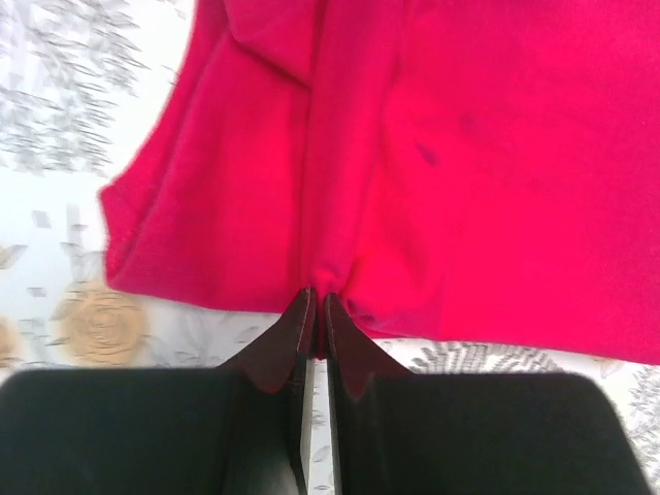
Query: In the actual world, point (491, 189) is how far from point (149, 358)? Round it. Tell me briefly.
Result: A string stretched from point (491, 189) to point (149, 358) would measure 16 centimetres.
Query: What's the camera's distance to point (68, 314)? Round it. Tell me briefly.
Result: From the viewpoint of this photo, point (68, 314) is 14 centimetres away.
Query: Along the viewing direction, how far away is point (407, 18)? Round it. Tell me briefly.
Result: The distance between the lens and point (407, 18) is 16 centimetres.
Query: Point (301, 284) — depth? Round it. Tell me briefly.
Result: The range from the camera to point (301, 284) is 16 centimetres.
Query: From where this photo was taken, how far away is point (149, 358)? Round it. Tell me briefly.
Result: The distance from the camera to point (149, 358) is 15 centimetres.
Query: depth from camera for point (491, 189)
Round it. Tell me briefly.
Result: Measured from the camera, point (491, 189) is 18 centimetres away.
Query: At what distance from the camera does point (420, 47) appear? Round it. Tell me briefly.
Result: From the viewpoint of this photo, point (420, 47) is 16 centimetres away.
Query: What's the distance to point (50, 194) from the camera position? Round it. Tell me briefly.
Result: Looking through the camera, point (50, 194) is about 14 centimetres away.
